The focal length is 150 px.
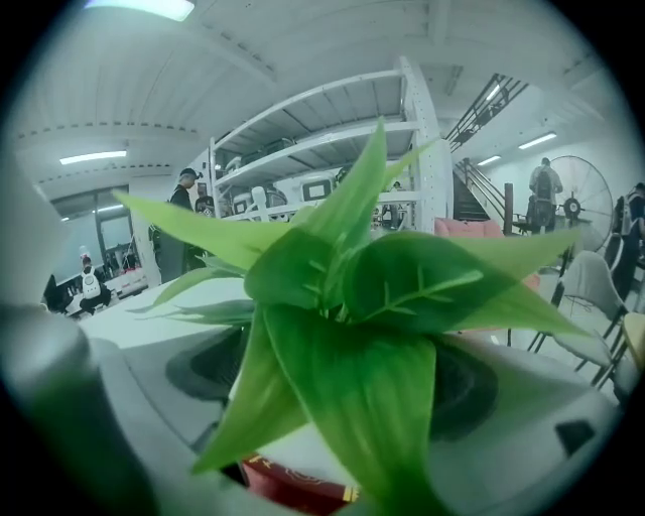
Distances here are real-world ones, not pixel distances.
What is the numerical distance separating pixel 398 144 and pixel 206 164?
5452 millimetres

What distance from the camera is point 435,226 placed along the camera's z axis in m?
0.995

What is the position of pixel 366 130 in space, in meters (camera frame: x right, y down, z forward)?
(0.266, -0.744, 0.736)

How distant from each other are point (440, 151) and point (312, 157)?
1.064 meters

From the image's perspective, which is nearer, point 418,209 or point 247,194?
point 418,209

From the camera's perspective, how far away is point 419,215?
44.71 inches

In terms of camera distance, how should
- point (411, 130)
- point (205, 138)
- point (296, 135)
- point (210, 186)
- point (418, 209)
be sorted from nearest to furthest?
point (411, 130), point (418, 209), point (296, 135), point (205, 138), point (210, 186)

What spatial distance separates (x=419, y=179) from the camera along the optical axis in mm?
1043

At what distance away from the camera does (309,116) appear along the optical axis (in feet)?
3.564

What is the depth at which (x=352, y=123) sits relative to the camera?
47.92 inches

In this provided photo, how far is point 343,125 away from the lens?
1.257 m

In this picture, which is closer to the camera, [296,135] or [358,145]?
[358,145]

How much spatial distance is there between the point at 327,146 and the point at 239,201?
1.118m

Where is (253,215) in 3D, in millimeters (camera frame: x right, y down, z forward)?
(-607, -359, 1267)

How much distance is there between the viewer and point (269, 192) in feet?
4.385

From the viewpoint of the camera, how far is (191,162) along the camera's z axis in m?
2.680

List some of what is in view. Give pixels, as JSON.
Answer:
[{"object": "red book", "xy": [293, 485]}, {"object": "leaves", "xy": [353, 301]}]

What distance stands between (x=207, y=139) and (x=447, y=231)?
382.4 cm
